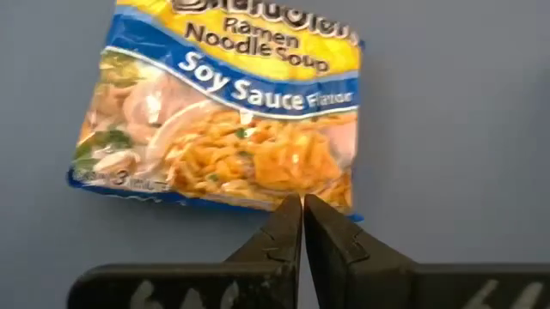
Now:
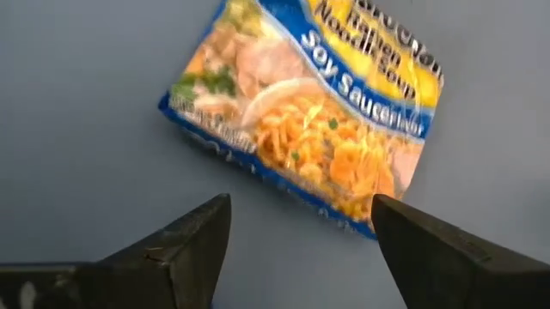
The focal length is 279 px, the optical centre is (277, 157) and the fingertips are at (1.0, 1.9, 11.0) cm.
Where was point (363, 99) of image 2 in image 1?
[268, 96]
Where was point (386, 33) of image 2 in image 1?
[272, 23]
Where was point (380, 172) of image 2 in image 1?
[313, 157]
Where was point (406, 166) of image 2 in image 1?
[345, 136]
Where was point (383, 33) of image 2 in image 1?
[269, 24]
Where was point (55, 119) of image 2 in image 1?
out of view
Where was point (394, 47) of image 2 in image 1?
[286, 33]
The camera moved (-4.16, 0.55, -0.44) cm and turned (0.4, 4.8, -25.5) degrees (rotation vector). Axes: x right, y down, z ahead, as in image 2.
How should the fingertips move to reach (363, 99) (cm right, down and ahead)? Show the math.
Match in image 1: (268, 96)
Lens distortion: small
With the camera's turn undone = (268, 96) rotated by (-0.4, -4.8, 25.5) degrees = (272, 95)
Parallax in x = 272 - 363 = -91 px
Pixels from centre = 272 - 277 = -5 px
Depth = (focal length * move right - pixels from centre * move ahead) / parallax = (279 * (-4.16) - (-5) * (-0.44)) / (-91) = (-1160.64 - 2.2) / (-91) = -1162.84 / (-91) = 12.8 cm
Right of the camera = (x - centre x) * depth / focal length = (363 - 277) * 12.8 / 279 = 3.9 cm
Down from the camera = (y - centre y) * depth / focal length = (99 - 157) * 12.8 / 279 = -2.7 cm
From the fingertips = (right, down, depth) - fingertips = (3.9, -2.7, 12.8) - (1.0, 1.9, 11.0) = (2.9, -4.6, 1.8) cm
Between the fingers? no
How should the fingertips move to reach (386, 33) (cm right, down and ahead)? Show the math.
Match in image 1: (272, 23)
Lens distortion: small
With the camera's turn undone = (272, 23) rotated by (-0.4, -4.8, 25.5) degrees = (307, 32)
Parallax in x = 307 - 386 = -79 px
Pixels from centre = 307 - 277 = 30 px
Depth = (focal length * move right - pixels from centre * move ahead) / parallax = (279 * (-4.16) - 30 * (-0.44)) / (-79) = (-1160.64 - (-13.2)) / (-79) = -1147.44 / (-79) = 14.5 cm
Right of the camera = (x - centre x) * depth / focal length = (386 - 277) * 14.5 / 279 = 5.7 cm
Down from the camera = (y - centre y) * depth / focal length = (33 - 157) * 14.5 / 279 = -6.4 cm
From the fingertips = (right, down, depth) - fingertips = (5.7, -6.4, 14.5) - (1.0, 1.9, 11.0) = (4.7, -8.3, 3.5) cm
Between the fingers? no
